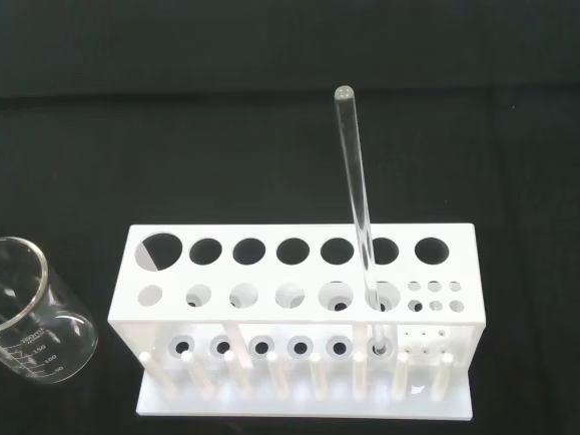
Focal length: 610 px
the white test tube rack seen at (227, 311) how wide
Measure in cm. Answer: Around 13.1 centimetres
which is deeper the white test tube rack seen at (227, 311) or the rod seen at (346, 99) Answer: The white test tube rack
